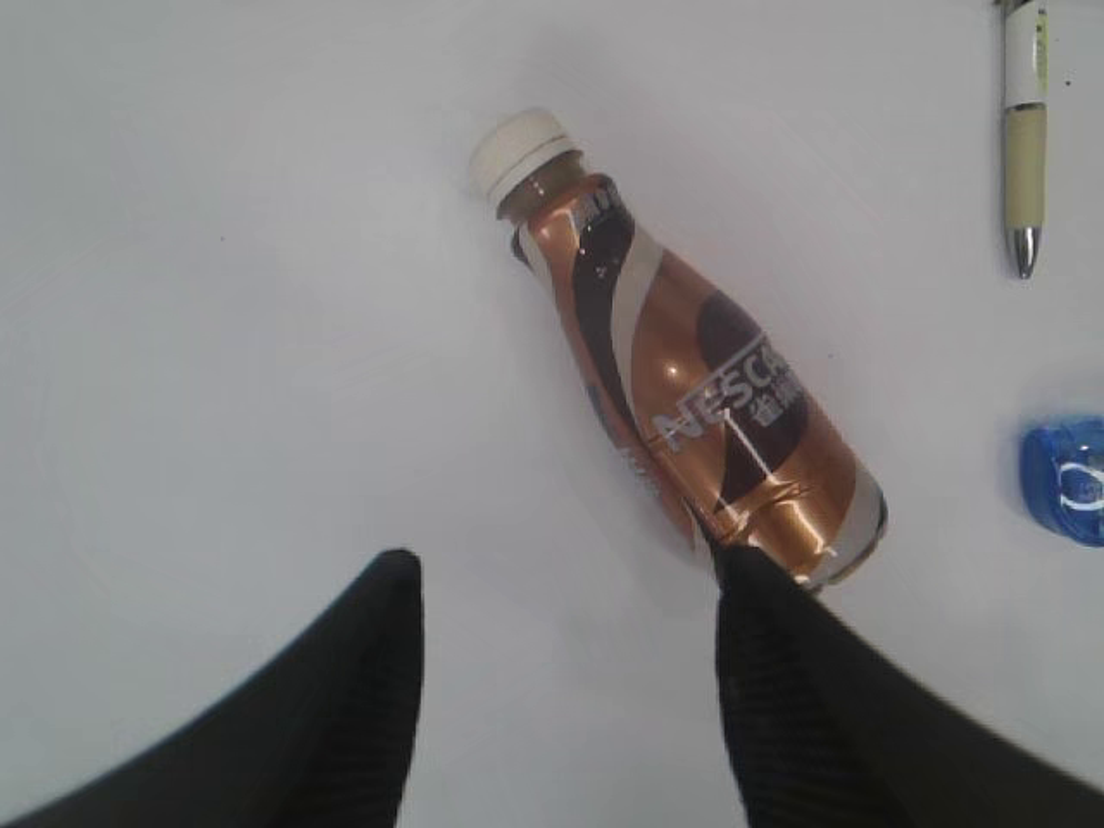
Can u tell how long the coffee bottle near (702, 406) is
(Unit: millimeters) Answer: Approx. 163 mm
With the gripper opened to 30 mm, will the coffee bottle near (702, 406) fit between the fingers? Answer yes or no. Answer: No
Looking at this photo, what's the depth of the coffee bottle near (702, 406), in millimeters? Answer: Approx. 238 mm
